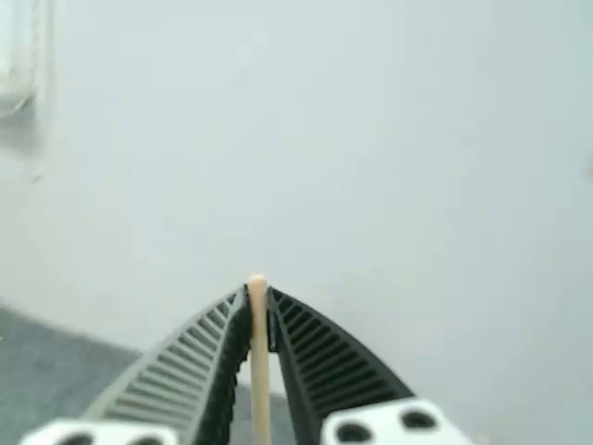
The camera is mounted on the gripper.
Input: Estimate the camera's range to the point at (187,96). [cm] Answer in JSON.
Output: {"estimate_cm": 38.3}
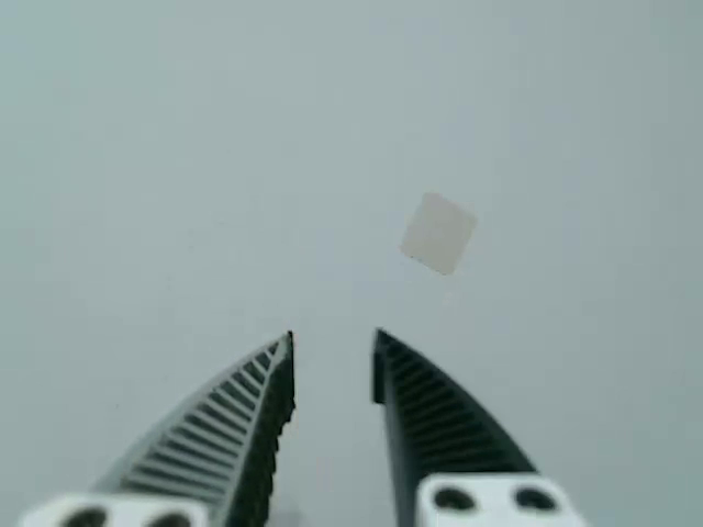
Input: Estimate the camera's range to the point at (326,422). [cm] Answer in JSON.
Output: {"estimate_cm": 39.3}
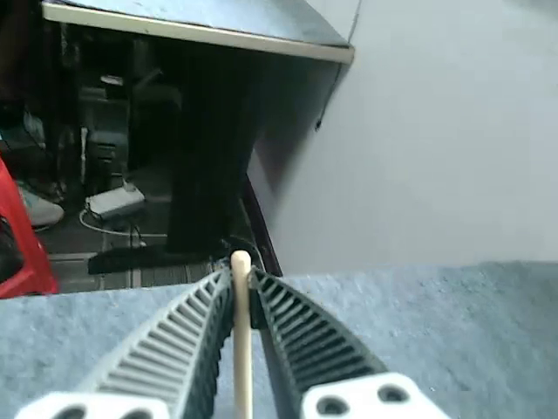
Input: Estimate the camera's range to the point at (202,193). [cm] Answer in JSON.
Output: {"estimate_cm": 97.2}
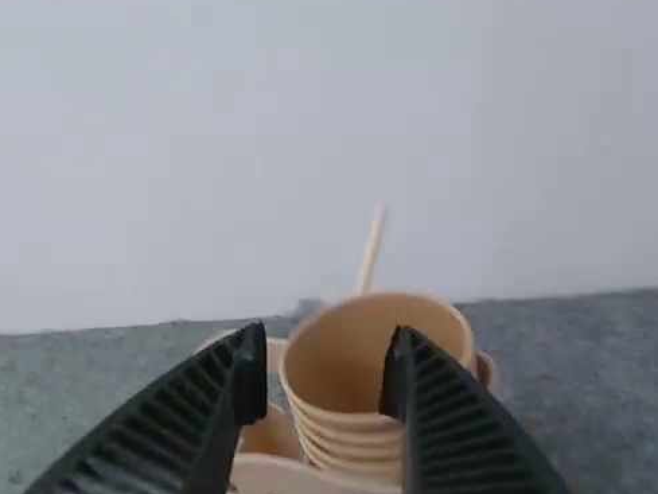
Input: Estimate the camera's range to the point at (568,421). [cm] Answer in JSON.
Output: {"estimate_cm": 44.3}
